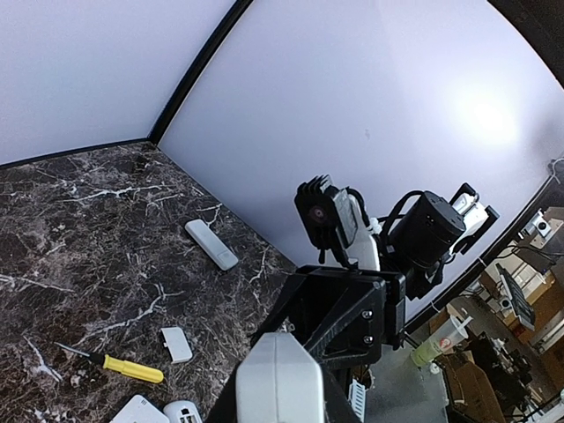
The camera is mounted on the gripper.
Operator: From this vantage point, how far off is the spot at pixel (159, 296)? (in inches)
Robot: 17.9 in
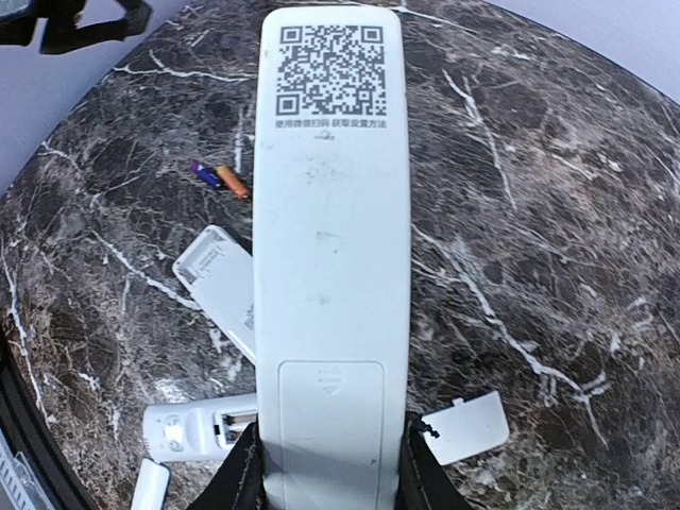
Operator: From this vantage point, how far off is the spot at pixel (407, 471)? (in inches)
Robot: 2.9 in
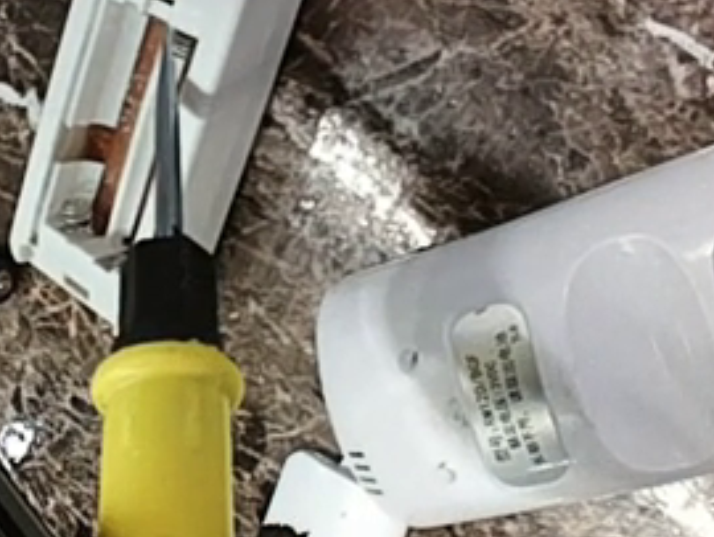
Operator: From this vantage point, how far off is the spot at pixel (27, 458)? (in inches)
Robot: 8.3 in
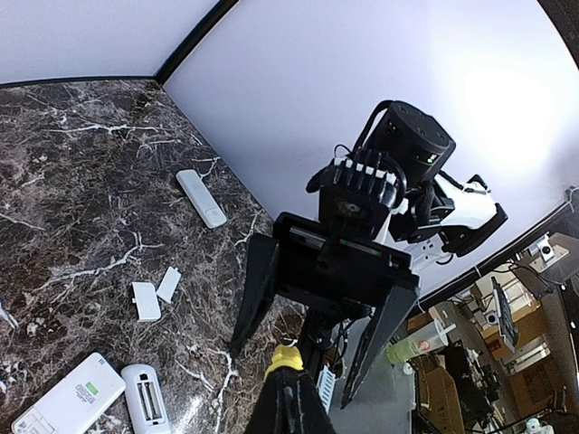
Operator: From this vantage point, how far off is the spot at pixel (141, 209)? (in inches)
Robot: 18.9 in
